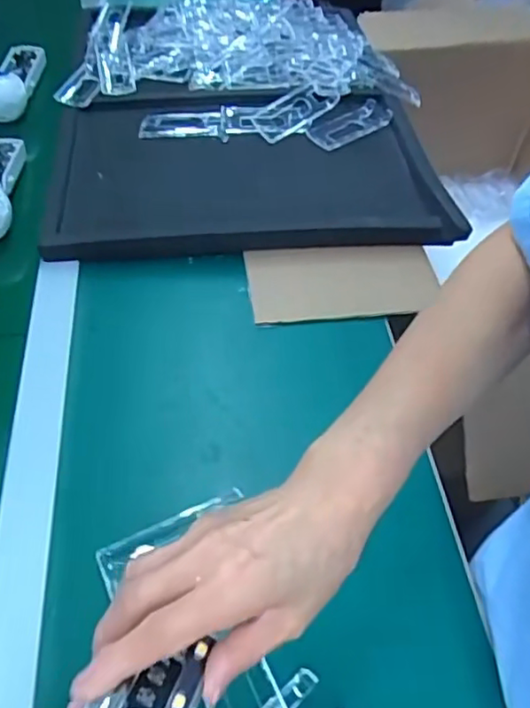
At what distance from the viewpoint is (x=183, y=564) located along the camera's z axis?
29.1 centimetres

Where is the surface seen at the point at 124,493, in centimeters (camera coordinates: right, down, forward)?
(-10.7, 10.5, 46.7)

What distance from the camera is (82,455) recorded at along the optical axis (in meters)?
0.476

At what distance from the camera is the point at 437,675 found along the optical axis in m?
0.409

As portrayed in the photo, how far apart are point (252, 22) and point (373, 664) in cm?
85.2

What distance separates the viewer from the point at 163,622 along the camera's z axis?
0.901 ft

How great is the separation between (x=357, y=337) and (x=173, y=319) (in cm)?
17.5

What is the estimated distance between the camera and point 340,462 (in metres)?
0.316

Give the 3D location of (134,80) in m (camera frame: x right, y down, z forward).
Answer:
(-0.183, -0.382, 0.830)

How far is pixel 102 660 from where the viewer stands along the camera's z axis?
27.5cm

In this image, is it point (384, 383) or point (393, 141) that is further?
point (393, 141)

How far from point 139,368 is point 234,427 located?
0.099 meters

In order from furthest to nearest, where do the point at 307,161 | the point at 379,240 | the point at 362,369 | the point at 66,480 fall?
the point at 307,161 > the point at 379,240 > the point at 362,369 > the point at 66,480

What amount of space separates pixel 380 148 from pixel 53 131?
437mm

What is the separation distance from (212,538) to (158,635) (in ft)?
0.155

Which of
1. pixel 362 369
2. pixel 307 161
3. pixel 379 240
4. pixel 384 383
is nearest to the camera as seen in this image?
pixel 384 383

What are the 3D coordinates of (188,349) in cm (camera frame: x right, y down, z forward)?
(-7.0, -0.5, 55.6)

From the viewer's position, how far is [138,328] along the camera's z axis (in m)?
0.564

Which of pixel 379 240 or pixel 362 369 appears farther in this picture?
pixel 379 240

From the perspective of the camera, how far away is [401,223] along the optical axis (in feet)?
2.079

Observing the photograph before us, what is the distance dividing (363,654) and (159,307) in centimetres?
33.8

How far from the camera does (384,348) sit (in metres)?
0.573

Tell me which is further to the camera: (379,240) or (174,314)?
(379,240)
